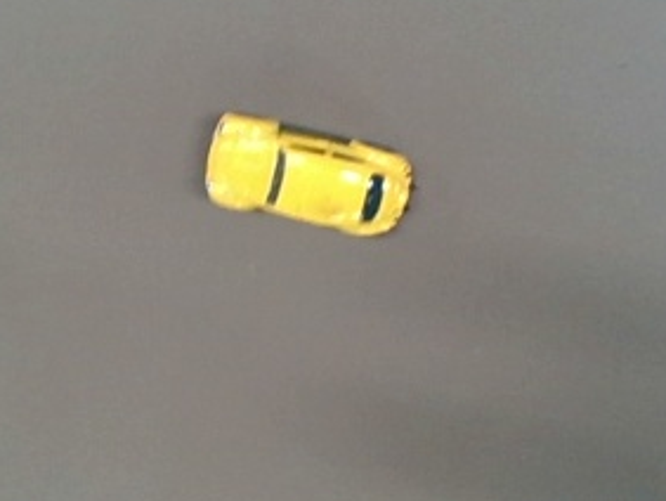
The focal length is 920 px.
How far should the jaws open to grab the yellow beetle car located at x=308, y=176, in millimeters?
Roughly 45 millimeters.
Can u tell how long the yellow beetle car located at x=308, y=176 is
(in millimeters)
Roughly 105 millimeters.
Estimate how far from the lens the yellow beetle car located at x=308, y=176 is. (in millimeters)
Roughly 455 millimeters.
